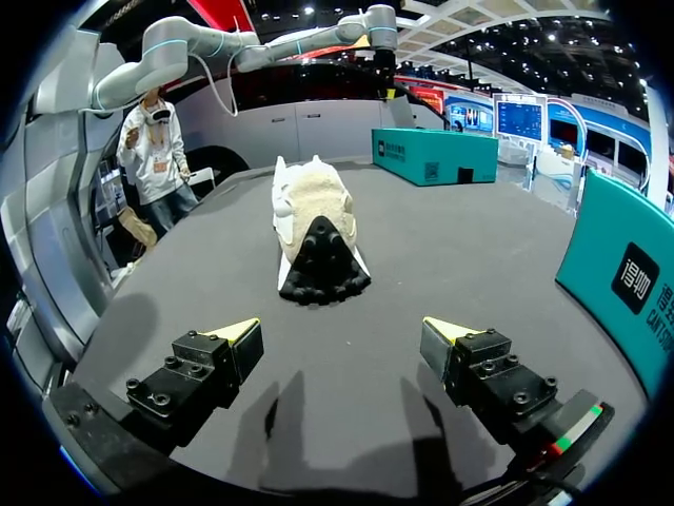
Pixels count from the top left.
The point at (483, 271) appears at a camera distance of 0.22 m.
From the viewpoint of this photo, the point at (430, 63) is 4.15 m away.
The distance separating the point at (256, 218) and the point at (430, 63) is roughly 6.49 m.
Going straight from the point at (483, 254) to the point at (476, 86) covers 6.96 m.
